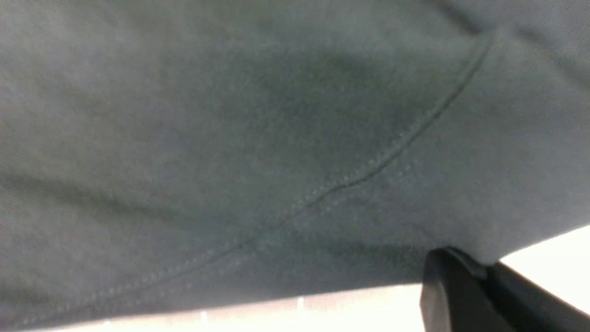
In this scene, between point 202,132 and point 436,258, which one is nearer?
point 436,258

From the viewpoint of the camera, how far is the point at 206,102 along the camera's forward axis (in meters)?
0.15

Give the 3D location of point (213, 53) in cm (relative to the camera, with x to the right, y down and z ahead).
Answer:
(-3.3, -4.4, 15.3)

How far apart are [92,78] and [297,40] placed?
2.97 inches

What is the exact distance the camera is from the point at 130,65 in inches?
5.97

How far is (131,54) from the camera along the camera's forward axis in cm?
15.1

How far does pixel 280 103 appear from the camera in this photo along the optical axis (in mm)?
157

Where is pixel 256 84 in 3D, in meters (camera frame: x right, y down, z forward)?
(-0.018, -0.033, 0.156)

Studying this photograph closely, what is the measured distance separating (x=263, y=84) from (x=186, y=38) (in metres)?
0.03

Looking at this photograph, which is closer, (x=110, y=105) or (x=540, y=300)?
(x=540, y=300)

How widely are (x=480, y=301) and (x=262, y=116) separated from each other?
0.326ft

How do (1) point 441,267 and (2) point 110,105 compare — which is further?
(2) point 110,105

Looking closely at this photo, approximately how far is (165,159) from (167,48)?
0.04 m

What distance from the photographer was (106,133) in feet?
0.51

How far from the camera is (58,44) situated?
0.490 ft

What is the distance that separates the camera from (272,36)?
0.15 m

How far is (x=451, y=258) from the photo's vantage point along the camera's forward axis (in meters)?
0.10

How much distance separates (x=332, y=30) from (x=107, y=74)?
0.08m

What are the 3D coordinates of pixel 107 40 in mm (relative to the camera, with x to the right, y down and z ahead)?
(-70, -47, 150)

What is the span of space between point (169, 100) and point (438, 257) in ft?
0.35

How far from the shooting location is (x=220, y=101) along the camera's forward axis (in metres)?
0.15
